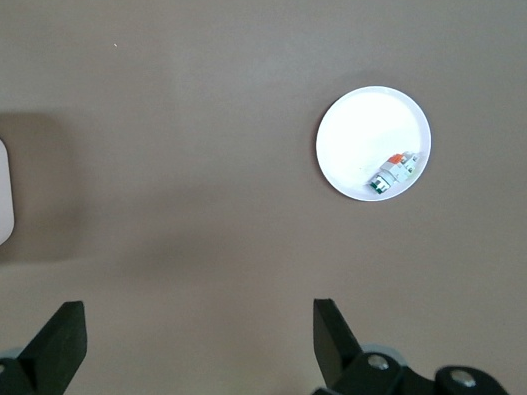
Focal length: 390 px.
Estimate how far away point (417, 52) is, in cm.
61.7
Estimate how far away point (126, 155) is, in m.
0.64
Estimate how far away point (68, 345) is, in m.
0.13
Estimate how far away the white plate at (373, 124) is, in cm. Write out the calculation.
Physical size ~ 18.5 cm
Opposite edges: (373, 86), (373, 200)
Size in the image = 200 - 86 = 114 px
Distance from the camera = focal length * physical size / size in the image = 390 * 18.5 / 114 = 63.3 cm
